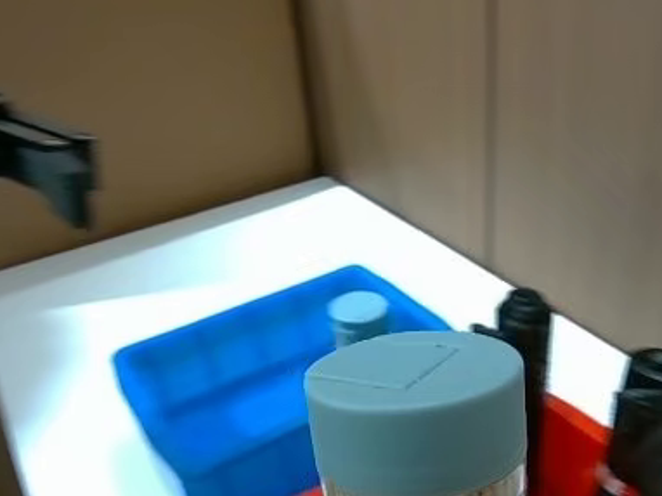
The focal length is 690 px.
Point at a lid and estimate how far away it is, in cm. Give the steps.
Pixel: (413, 411)
Endpoints: (308, 422), (523, 412)
Apparent size = sqrt((523 - 308)^2 + (422 - 412)^2) = 215 px
Physical size ≈ 4.4 cm
Distance from the camera = focal length * physical size / apparent size = 690 * 4.4 / 215 = 14.1 cm
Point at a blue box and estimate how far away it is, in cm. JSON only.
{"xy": [214, 389], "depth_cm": 61.6}
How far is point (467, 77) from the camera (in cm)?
69.5
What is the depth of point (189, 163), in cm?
92.9
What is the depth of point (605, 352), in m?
0.655
